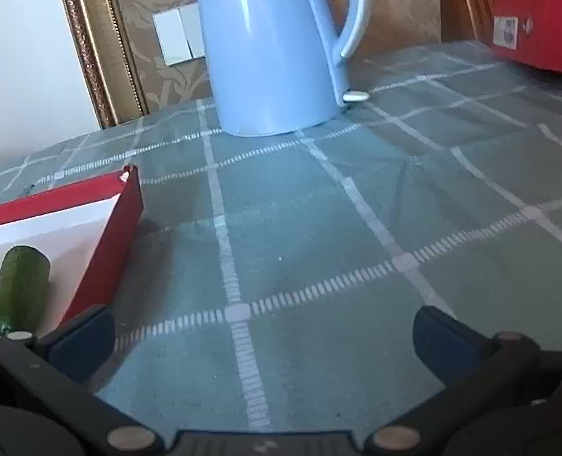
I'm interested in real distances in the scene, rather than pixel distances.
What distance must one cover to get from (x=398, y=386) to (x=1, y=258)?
31.2cm

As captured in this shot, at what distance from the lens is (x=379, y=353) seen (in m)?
0.182

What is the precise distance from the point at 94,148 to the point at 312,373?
1.571ft

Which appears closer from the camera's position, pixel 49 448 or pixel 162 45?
pixel 49 448

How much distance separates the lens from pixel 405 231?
0.829ft

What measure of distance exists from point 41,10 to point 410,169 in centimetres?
71.2

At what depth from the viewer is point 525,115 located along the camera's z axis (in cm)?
36.1

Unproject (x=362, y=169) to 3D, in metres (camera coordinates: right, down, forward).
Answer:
(0.062, -0.044, 0.334)

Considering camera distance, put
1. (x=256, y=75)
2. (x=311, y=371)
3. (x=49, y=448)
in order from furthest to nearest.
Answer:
(x=256, y=75), (x=311, y=371), (x=49, y=448)

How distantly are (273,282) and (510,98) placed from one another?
334mm

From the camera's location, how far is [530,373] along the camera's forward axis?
0.250 ft

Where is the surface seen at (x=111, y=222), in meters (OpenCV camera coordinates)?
(-0.103, -0.003, 0.263)

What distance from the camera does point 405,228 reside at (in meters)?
0.256

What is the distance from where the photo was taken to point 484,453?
0.163ft

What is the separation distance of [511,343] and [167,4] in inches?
27.83

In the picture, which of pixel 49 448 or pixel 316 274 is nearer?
pixel 49 448

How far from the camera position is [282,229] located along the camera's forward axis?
0.283 meters

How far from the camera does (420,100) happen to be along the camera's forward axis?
44.5cm

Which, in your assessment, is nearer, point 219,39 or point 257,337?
point 257,337

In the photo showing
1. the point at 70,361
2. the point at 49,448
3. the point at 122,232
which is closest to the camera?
the point at 49,448

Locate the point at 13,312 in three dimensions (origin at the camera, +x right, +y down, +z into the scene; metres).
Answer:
(-0.145, 0.049, 0.213)

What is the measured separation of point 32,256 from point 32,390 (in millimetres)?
223

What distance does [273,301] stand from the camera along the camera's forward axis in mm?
226
